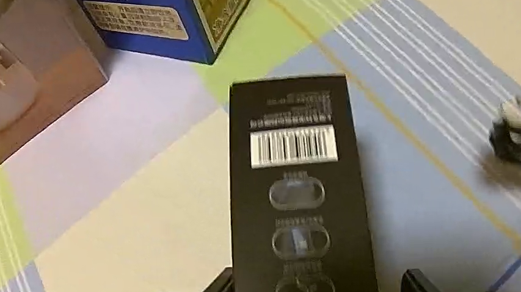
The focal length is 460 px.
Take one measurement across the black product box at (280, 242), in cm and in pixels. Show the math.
Physical size ≈ 4.0 cm
Edges: (232, 246), (369, 236)
Size in the image = √((369 - 232)² + (246 - 236)²) = 137 px
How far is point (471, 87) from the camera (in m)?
0.249
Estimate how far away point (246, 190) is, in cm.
13.8
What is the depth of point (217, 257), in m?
0.217
